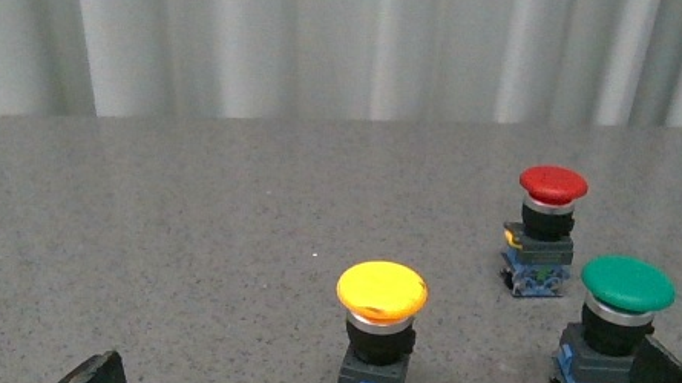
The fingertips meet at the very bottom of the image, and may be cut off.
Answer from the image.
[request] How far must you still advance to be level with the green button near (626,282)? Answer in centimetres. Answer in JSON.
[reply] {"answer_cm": 14.5}
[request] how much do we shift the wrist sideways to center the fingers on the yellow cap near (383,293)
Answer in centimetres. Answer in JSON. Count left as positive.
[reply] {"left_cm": -2.3}
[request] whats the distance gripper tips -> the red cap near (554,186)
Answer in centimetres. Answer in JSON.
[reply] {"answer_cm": 29.0}
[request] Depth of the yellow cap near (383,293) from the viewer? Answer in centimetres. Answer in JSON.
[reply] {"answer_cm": 26.1}
